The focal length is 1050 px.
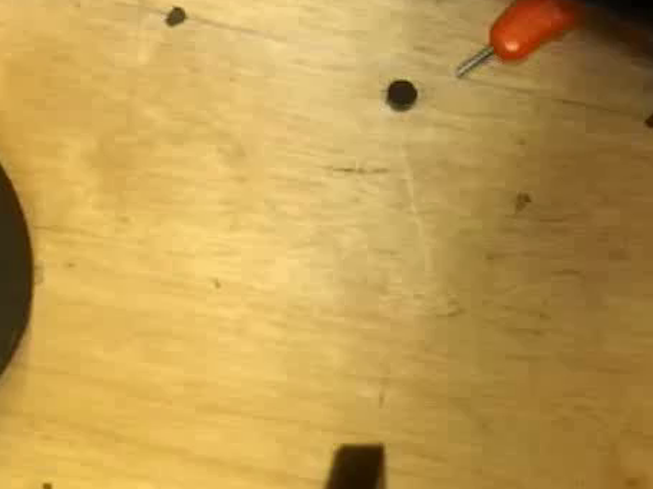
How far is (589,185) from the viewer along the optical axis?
1.060ft

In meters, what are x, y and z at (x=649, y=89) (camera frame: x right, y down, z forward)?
(0.098, -0.047, 0.315)

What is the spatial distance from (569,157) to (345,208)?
0.235 ft

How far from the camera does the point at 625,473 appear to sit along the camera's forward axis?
342 mm

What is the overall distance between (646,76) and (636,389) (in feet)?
0.33

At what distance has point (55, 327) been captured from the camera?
1.168 ft

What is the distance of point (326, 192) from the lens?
0.34 metres

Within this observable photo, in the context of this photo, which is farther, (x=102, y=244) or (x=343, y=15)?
(x=102, y=244)

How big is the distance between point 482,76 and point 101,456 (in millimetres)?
179

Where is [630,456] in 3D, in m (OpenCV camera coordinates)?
(0.102, 0.071, 0.340)

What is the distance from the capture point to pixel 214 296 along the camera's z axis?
34.7 cm

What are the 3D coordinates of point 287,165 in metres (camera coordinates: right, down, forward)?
(-0.011, -0.024, 0.335)

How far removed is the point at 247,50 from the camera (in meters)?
0.33

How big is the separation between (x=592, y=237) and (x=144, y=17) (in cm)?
15.0

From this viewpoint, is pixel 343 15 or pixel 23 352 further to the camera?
pixel 23 352

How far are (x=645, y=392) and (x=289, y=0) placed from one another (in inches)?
6.55

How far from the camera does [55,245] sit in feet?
1.15

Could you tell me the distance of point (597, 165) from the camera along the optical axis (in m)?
0.32

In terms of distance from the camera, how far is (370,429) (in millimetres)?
350

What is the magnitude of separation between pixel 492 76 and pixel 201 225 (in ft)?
0.34
